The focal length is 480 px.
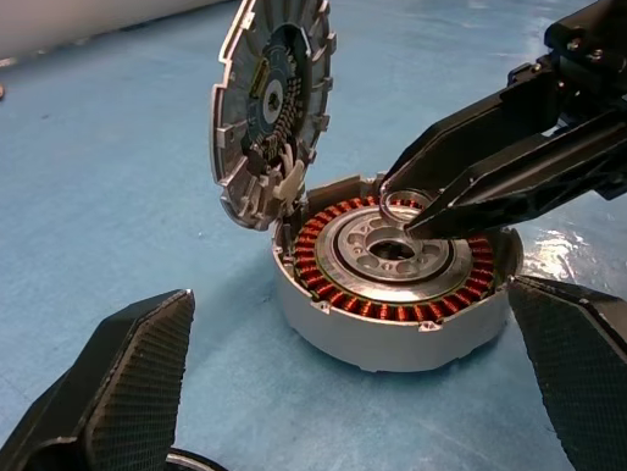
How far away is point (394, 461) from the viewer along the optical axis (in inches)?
6.13

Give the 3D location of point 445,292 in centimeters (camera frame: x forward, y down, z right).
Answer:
(16.8, 2.0, 4.6)

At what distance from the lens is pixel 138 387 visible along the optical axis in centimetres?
7.3

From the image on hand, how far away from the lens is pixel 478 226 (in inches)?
6.51

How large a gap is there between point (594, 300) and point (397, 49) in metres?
0.446

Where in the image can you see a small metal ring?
(404,197)

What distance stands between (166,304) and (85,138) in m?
0.300

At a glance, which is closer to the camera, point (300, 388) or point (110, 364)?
point (110, 364)

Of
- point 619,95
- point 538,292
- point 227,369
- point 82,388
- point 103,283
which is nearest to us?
point 82,388

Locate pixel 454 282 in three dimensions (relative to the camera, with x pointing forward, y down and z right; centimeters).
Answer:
(17.0, 1.7, 5.0)

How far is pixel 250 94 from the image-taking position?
14.0 cm

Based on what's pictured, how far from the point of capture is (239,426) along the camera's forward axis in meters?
0.162

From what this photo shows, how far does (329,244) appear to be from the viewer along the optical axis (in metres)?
0.192

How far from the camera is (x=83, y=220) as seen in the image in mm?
266

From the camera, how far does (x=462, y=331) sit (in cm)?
16.3

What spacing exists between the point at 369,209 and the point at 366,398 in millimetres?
77

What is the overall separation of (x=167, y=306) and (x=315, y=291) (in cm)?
9.1

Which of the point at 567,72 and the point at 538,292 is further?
the point at 567,72
